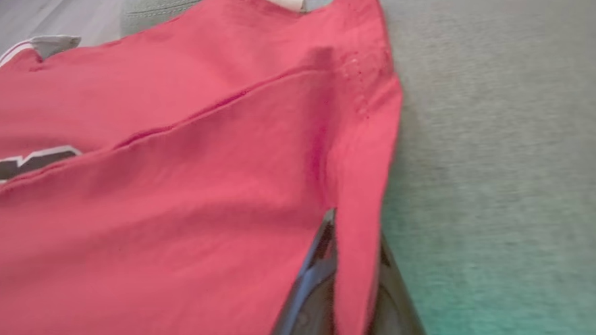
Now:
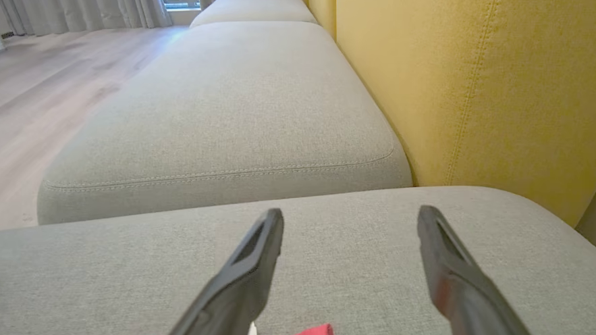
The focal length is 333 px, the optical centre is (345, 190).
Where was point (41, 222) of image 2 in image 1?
hidden
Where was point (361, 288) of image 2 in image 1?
[567, 33]
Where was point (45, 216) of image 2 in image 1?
hidden
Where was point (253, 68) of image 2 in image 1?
out of view
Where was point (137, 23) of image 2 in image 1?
out of view
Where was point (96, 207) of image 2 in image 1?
hidden
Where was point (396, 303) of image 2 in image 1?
out of view
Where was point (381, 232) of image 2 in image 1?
out of view
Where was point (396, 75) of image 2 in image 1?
out of view
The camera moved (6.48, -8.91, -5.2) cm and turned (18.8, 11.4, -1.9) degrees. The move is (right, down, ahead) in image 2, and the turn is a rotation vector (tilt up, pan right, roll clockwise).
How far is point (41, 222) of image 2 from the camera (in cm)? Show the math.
In image 1: hidden, so can't triangulate
Estimated depth ≈ 44.8 cm
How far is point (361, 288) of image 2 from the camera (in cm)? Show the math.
In image 1: (567, 33)
Lens distortion: small
Corrected for the turn = (567, 33) rotated by (-18.8, -11.4, 1.9) degrees = (470, 166)
Parallax in y = 166 − 288 = -122 px
Pixels from centre = 166 − 190 = -24 px
Depth = (focal length × move down − pixels from centre × move ahead) / parallax = (333 × (-8.91) − (-24) × (-5.2)) / (-122) = (-2967.03 − 124.8) / (-122) = -3091.83 / (-122) = 25.3 cm
